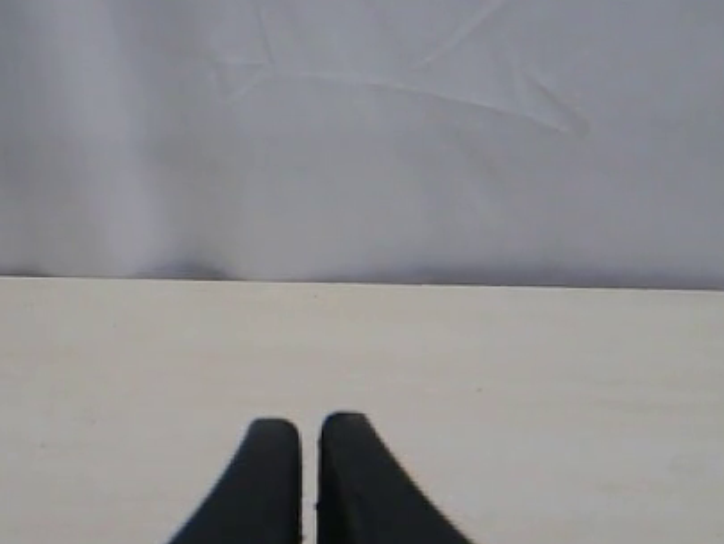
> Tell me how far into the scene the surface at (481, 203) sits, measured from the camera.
74.0 cm.
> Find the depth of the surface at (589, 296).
73.5 cm.
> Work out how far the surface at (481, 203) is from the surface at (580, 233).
8.3 cm.
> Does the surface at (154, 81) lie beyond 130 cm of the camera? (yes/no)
No.
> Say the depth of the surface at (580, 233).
74.4 cm.
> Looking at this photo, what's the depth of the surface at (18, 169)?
75.3 cm.
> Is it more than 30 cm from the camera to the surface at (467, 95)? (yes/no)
Yes.
